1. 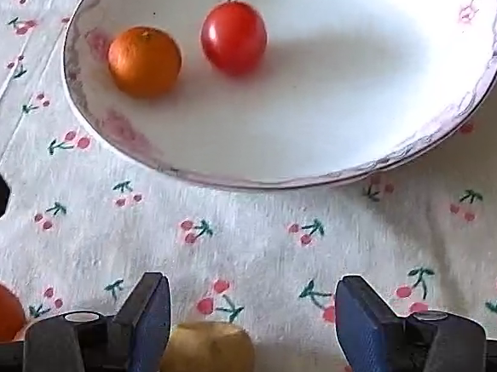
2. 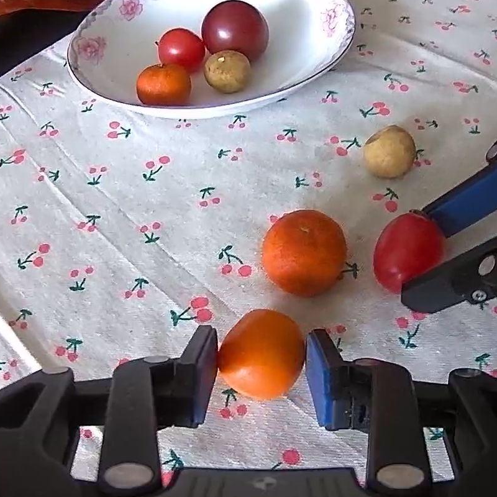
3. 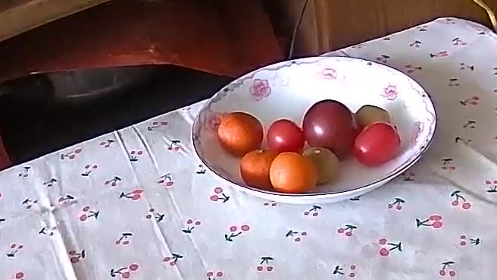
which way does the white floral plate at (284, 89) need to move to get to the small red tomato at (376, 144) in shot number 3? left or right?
right

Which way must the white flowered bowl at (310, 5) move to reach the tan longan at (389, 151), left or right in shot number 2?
right

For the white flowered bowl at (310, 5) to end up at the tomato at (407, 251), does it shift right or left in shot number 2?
right

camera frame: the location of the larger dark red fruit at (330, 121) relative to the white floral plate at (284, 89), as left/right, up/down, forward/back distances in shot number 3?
right by 0.024 meters; down by 0.036 meters; back by 0.083 meters

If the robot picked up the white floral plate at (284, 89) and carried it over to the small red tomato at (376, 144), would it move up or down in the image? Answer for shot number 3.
down

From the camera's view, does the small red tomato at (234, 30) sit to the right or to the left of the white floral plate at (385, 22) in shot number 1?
left

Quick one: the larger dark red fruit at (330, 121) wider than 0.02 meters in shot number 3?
yes

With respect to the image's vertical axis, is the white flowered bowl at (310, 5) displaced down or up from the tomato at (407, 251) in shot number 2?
up

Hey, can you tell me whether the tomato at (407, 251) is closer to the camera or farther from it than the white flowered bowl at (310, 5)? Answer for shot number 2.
closer

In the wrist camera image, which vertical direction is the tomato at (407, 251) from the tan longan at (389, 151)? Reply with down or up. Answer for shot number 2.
down

